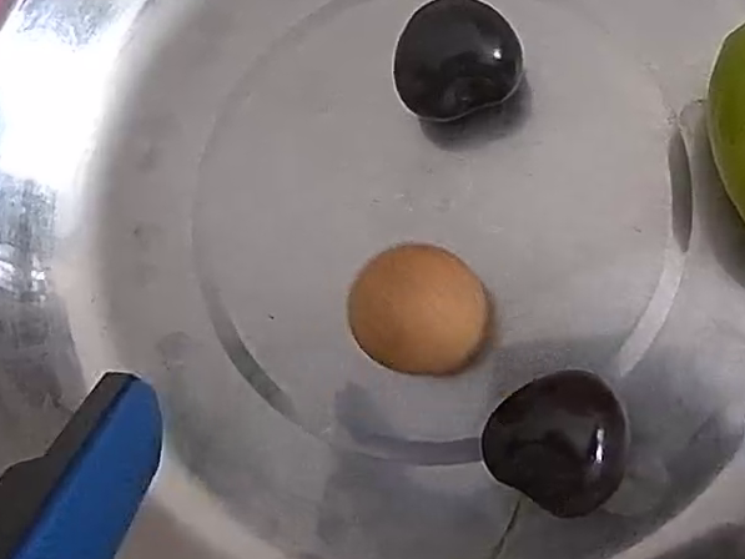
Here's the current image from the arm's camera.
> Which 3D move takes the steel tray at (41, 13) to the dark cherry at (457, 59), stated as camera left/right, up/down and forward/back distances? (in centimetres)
10.7 to the right; 1.8 down; 1.9 back
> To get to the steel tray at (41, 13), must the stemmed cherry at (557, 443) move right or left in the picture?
left
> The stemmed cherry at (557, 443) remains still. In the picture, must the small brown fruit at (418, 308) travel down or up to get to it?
down
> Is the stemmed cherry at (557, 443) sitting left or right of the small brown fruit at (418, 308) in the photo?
right
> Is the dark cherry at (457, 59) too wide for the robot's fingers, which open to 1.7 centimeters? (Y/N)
Y
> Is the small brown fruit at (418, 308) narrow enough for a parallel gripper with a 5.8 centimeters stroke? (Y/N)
Y
